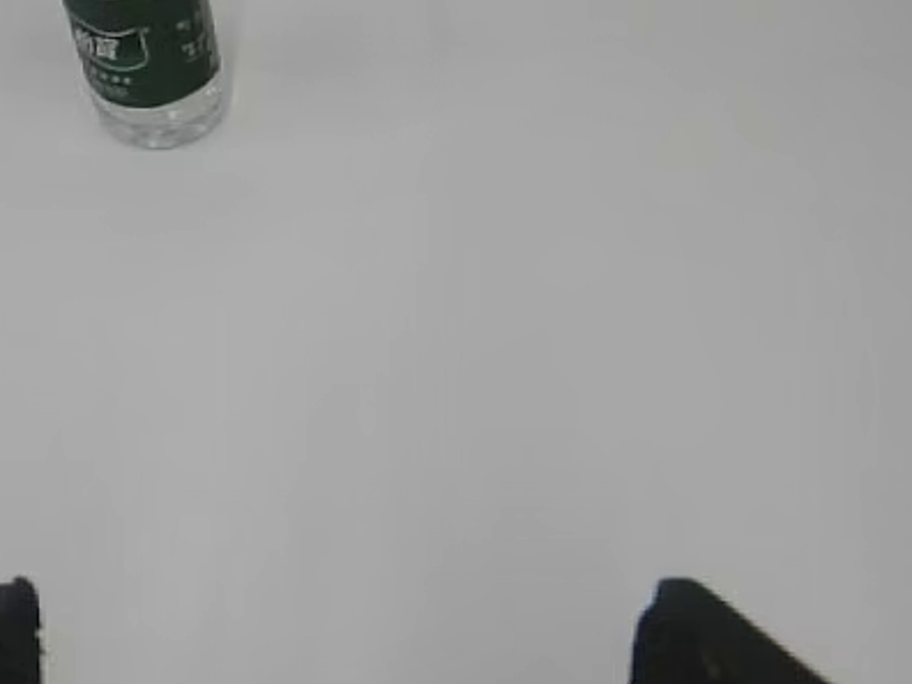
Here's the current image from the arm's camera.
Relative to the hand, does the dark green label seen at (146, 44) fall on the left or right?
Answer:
left
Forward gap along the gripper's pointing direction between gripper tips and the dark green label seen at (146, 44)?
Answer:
0.370 m
